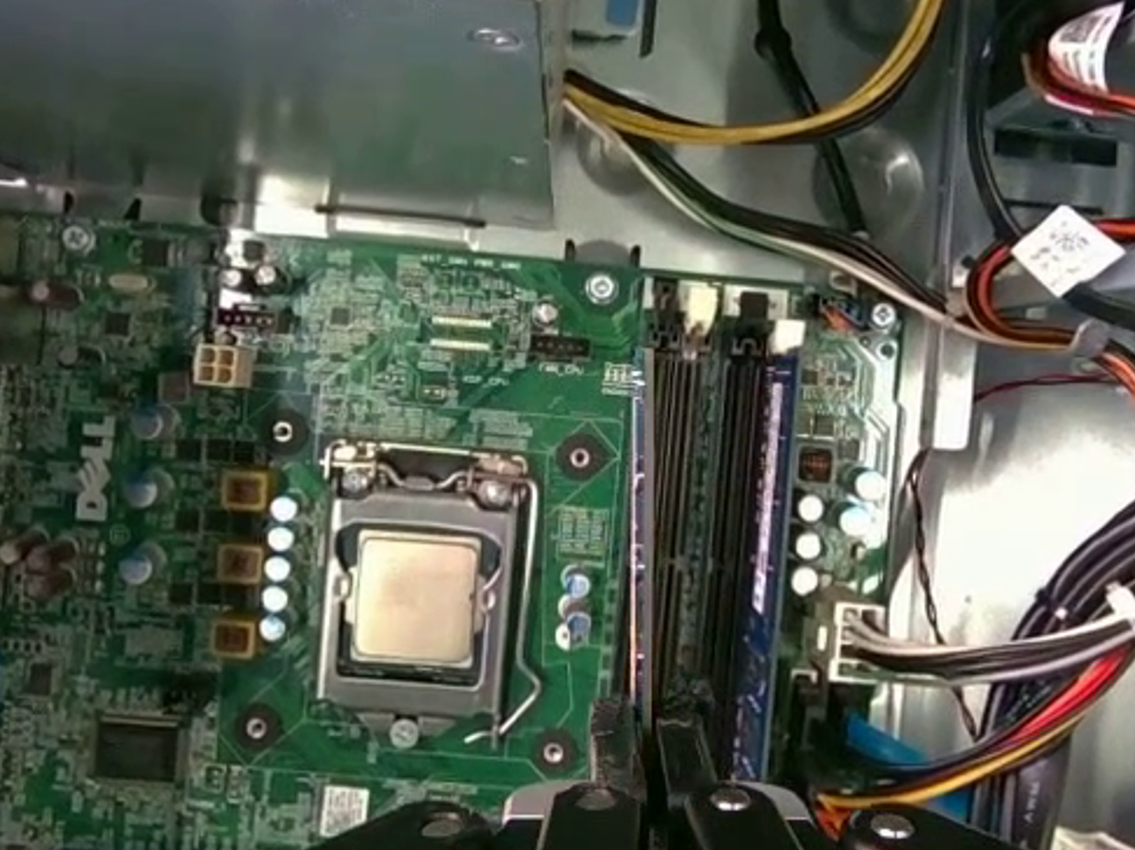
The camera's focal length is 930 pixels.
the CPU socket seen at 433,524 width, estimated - 0.048 meters.
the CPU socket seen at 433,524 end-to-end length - 0.067 meters.
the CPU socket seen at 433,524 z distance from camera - 0.229 meters.
